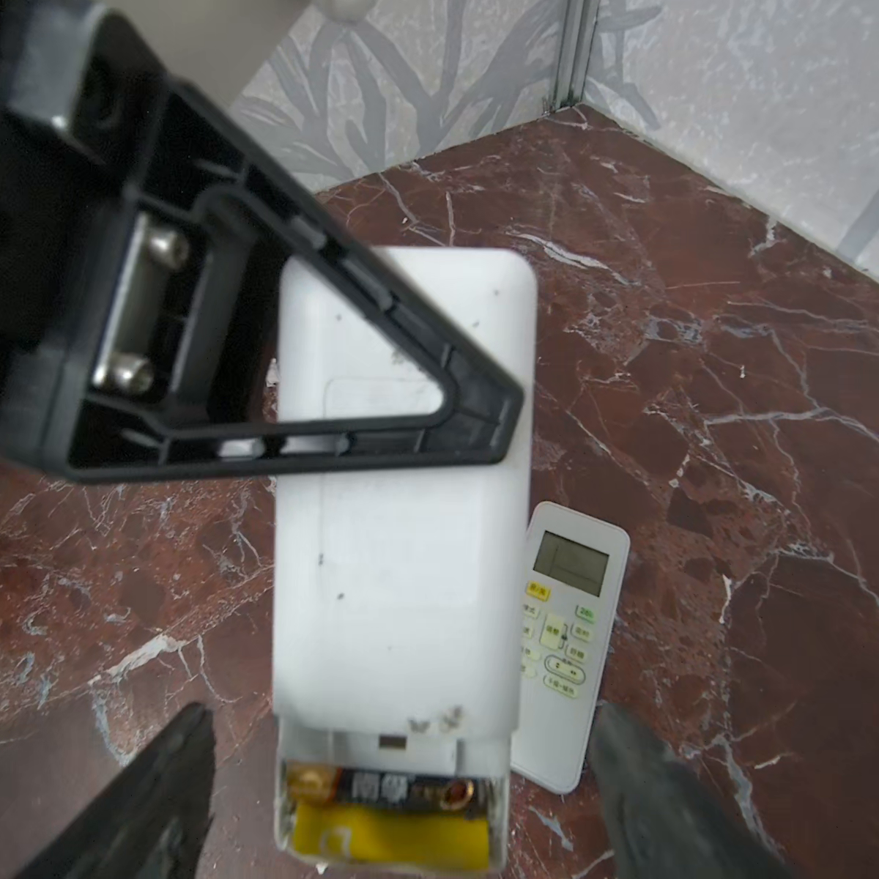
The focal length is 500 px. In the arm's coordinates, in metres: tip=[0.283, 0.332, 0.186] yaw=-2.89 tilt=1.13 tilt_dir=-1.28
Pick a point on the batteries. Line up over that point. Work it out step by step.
Batteries: at (391, 833)
Going straight down, the gripper lands at: (394, 732)
Gap right in the image ~ -0.002 m
Gap up in the image ~ -0.015 m
Image right, in the arm's axes = (cos(yaw), sin(yaw)) = (cos(-2.89), sin(-2.89)) = (-0.969, -0.249)
Image up, in the arm's axes = (-sin(yaw), cos(yaw)) = (0.249, -0.969)
Move = gap right * image right + gap up * image up = -0.002 * (-0.969, -0.249) + (-0.015) * (0.249, -0.969) = (-0.002, 0.015) m
New position = tip + move = (0.283, 0.332) + (-0.002, 0.015) = (0.281, 0.347) m
Distance to move = sqrt((-0.002)**2 + 0.015**2) = 0.015 m
Lined up to begin with (within 0.02 m)? 0.015 < 0.02, so yes
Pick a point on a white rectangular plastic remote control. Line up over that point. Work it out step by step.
White rectangular plastic remote control: at (398, 570)
Going straight down, the gripper lands at: (394, 732)
Gap right in the image ~ 0.003 m
Gap up in the image ~ 0.024 m
Image right, in the arm's axes = (cos(yaw), sin(yaw)) = (cos(-2.89), sin(-2.89)) = (-0.969, -0.249)
Image up, in the arm's axes = (-sin(yaw), cos(yaw)) = (0.249, -0.969)
Move = gap right * image right + gap up * image up = 0.003 * (-0.969, -0.249) + 0.024 * (0.249, -0.969) = (0.003, -0.024) m
New position = tip + move = (0.283, 0.332) + (0.003, -0.024) = (0.286, 0.308) m
Distance to move = sqrt(0.003**2 + (-0.024)**2) = 0.024 m
Lined up to begin with (within 0.02 m)? 0.024 >= 0.02, so no
